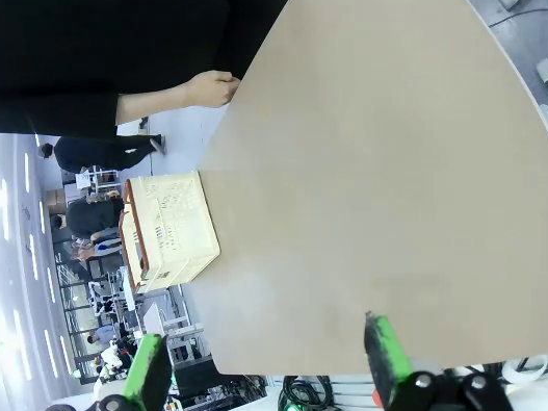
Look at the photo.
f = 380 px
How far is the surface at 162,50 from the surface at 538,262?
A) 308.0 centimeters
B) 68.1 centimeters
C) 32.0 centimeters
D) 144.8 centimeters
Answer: B) 68.1 centimeters
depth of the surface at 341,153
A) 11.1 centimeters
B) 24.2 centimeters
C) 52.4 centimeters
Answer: C) 52.4 centimeters
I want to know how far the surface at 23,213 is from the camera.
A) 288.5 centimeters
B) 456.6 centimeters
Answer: B) 456.6 centimeters
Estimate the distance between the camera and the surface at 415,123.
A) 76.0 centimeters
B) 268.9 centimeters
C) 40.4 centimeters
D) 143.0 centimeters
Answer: C) 40.4 centimeters
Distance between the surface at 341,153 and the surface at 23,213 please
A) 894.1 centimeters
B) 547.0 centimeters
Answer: B) 547.0 centimeters
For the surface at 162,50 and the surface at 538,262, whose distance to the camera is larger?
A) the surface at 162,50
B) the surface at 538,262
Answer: A) the surface at 162,50
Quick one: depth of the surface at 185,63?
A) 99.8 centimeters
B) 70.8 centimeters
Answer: B) 70.8 centimeters
